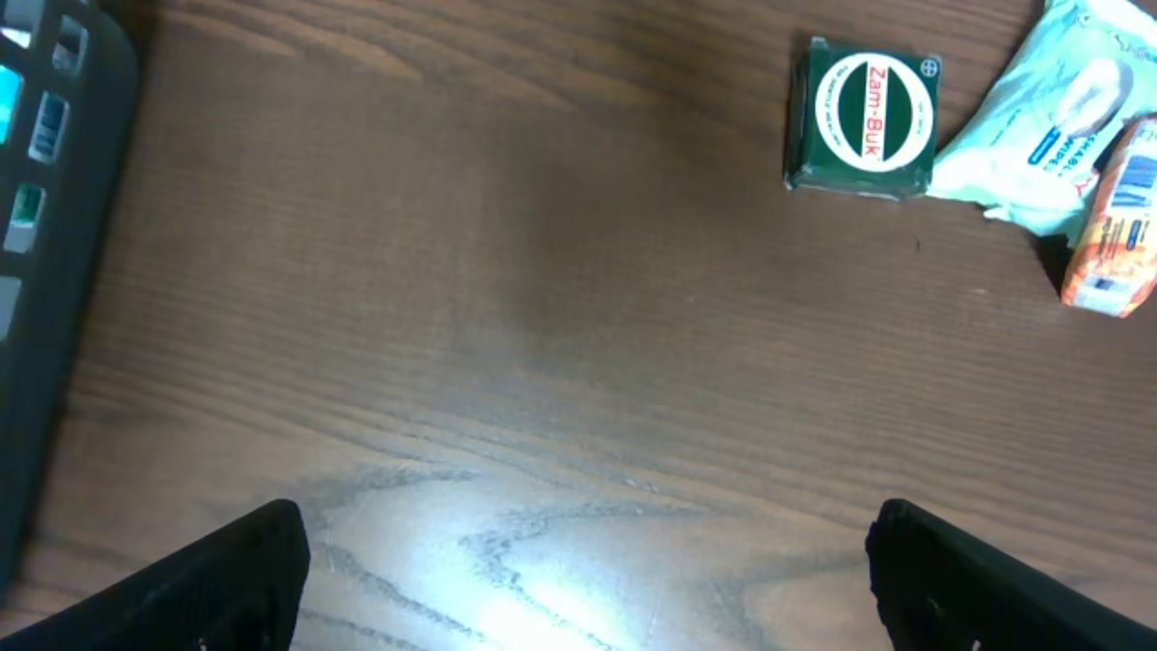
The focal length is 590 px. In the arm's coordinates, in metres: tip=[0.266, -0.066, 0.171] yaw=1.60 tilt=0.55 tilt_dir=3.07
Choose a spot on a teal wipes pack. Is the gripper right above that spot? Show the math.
Teal wipes pack: at (1074, 89)
Going straight down, the gripper lands at: (558, 432)
Offset right in the picture ≈ 0.231 m
Offset up in the picture ≈ 0.156 m
Picture right, in the arm's axes = (cos(yaw), sin(yaw)) = (cos(1.60), sin(1.60)) = (-0.029, 1.000)
Picture up, in the arm's axes = (-sin(yaw), cos(yaw)) = (-1.000, -0.029)
Move = offset right × picture right + offset up × picture up = 0.231 × (-0.029, 1.000) + 0.156 × (-1.000, -0.029) = (-0.163, 0.226) m
New position = tip + move = (0.266, -0.066) + (-0.163, 0.226) = (0.103, 0.160) m
Distance to move = √((-0.163)² + 0.226²) = 0.279 m
Lined up (within 0.02 m)? 0.279 ≥ 0.02, so no
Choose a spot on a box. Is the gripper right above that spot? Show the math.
Box: at (865, 91)
Going straight down, the gripper lands at: (558, 432)
Offset right in the picture ≈ 0.136 m
Offset up in the picture ≈ 0.154 m
Picture right, in the arm's axes = (cos(yaw), sin(yaw)) = (cos(1.60), sin(1.60)) = (-0.029, 1.000)
Picture up, in the arm's axes = (-sin(yaw), cos(yaw)) = (-1.000, -0.029)
Move = offset right × picture right + offset up × picture up = 0.136 × (-0.029, 1.000) + 0.154 × (-1.000, -0.029) = (-0.158, 0.132) m
New position = tip + move = (0.266, -0.066) + (-0.158, 0.132) = (0.108, 0.066) m
Distance to move = √((-0.158)² + 0.132²) = 0.206 m
Lined up (within 0.02 m)? 0.206 ≥ 0.02, so no
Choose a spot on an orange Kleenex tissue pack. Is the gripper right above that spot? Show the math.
Orange Kleenex tissue pack: at (1110, 279)
Going straight down, the gripper lands at: (558, 432)
Offset right in the picture ≈ 0.244 m
Offset up in the picture ≈ 0.070 m
Picture right, in the arm's axes = (cos(yaw), sin(yaw)) = (cos(1.60), sin(1.60)) = (-0.029, 1.000)
Picture up, in the arm's axes = (-sin(yaw), cos(yaw)) = (-1.000, -0.029)
Move = offset right × picture right + offset up × picture up = 0.244 × (-0.029, 1.000) + 0.070 × (-1.000, -0.029) = (-0.077, 0.242) m
New position = tip + move = (0.266, -0.066) + (-0.077, 0.242) = (0.189, 0.176) m
Distance to move = √((-0.077)² + 0.242²) = 0.254 m
Lined up (within 0.02 m)? 0.254 ≥ 0.02, so no
